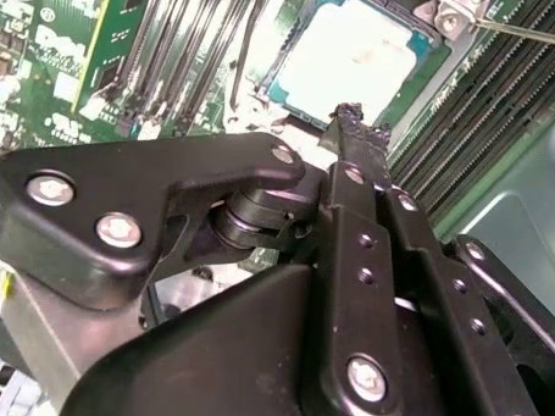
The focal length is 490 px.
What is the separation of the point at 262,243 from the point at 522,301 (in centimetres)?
6.0

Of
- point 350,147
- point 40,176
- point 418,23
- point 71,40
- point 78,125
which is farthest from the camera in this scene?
point 78,125

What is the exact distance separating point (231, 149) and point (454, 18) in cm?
11.1

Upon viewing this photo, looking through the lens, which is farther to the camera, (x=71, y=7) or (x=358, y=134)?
(x=71, y=7)

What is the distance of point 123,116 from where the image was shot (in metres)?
0.196

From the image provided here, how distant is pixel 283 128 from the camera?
0.667 ft

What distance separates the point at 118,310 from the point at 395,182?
0.548 ft

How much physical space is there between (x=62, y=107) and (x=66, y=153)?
0.151 m

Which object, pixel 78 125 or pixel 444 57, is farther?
pixel 78 125

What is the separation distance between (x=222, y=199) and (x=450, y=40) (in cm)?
11.9

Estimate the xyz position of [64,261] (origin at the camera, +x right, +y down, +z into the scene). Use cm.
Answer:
(-2.9, 0.7, 6.8)

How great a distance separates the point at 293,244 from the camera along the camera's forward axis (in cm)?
11.7

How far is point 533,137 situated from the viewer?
0.201 metres

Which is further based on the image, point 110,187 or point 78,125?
point 78,125

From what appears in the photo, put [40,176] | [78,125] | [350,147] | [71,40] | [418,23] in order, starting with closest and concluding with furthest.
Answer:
1. [40,176]
2. [350,147]
3. [418,23]
4. [71,40]
5. [78,125]

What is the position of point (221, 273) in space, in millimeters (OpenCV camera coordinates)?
(-30, 35, 268)

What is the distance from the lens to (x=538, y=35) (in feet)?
0.444

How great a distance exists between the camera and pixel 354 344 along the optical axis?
6.7 centimetres

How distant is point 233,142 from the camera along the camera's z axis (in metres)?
0.109

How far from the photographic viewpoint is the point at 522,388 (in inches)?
2.91

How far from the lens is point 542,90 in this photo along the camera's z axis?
7.33 inches

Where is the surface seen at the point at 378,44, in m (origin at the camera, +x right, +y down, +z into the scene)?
(0.038, -0.061, 0.175)
